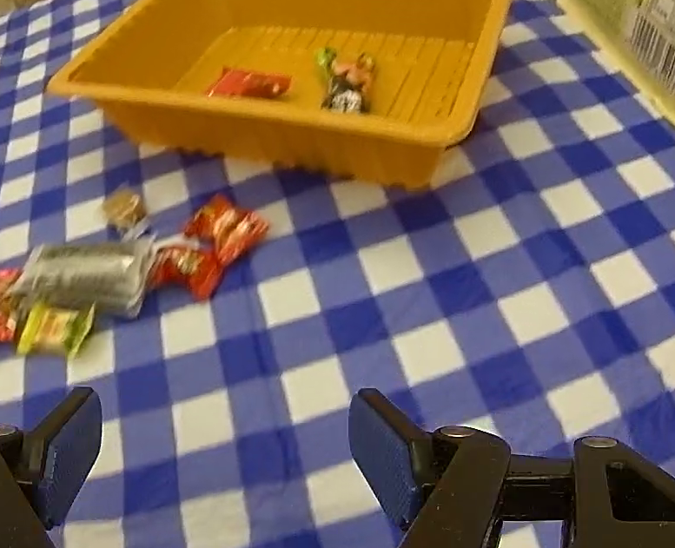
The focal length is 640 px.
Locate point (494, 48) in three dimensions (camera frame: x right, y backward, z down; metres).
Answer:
(0.090, -0.338, -0.122)

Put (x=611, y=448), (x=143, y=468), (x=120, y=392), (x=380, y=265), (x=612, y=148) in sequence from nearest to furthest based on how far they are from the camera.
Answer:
(x=611, y=448)
(x=143, y=468)
(x=120, y=392)
(x=380, y=265)
(x=612, y=148)

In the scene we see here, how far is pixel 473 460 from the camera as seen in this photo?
0.088m

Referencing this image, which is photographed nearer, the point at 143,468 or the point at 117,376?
the point at 143,468

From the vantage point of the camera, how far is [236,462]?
0.278 m

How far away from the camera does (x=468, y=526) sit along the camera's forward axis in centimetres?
7.2

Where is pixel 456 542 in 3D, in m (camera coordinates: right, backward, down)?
(0.014, -0.069, 0.030)

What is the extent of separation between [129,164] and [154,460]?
8.72 inches

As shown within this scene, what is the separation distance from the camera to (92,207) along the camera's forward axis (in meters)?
0.401

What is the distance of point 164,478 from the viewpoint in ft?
0.906

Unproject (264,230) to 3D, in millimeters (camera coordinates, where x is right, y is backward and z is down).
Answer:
(-40, -356, -24)

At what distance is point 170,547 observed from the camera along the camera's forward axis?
25.2cm

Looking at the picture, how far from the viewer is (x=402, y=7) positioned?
1.506 ft

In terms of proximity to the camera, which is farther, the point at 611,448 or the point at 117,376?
the point at 117,376

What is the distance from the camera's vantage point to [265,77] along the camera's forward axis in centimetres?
42.2

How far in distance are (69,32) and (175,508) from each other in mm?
503

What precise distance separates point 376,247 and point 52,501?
0.895ft

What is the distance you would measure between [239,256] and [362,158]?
0.087 meters

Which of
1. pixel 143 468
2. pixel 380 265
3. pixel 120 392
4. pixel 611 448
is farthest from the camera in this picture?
pixel 380 265

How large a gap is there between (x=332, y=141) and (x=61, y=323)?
7.03 inches

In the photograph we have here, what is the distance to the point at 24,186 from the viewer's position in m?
0.428

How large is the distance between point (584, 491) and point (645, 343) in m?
0.237

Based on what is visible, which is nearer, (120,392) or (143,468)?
(143,468)
